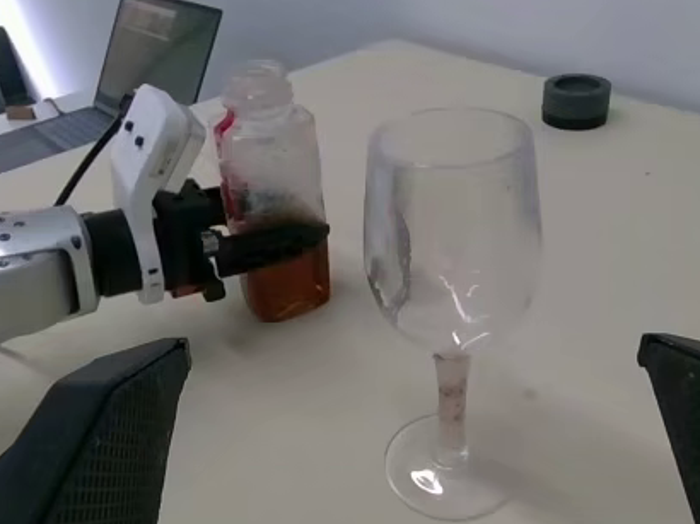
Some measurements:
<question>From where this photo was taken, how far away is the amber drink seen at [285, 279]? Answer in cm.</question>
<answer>about 41.0 cm</answer>
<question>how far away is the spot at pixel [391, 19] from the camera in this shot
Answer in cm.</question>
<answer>about 86.7 cm</answer>
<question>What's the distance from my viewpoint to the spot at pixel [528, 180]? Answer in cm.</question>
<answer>about 22.6 cm</answer>
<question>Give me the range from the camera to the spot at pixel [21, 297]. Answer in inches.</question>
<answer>about 12.9 in</answer>
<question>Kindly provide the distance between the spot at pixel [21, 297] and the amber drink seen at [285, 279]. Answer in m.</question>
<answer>about 0.148 m</answer>
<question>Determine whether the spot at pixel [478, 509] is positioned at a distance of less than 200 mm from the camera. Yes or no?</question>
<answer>no</answer>
